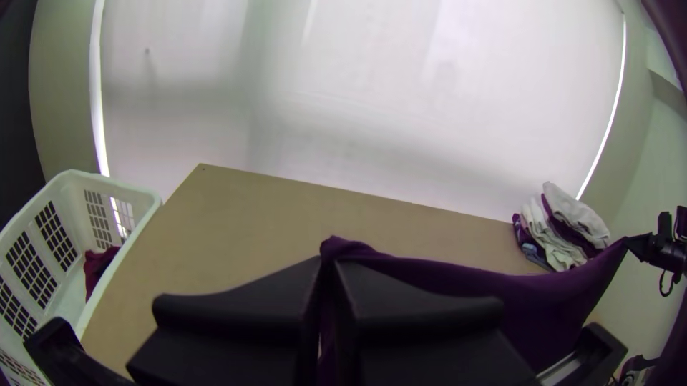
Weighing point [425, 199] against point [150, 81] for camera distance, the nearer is point [150, 81].
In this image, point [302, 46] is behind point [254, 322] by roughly 42 cm.
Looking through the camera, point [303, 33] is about 44 cm away.
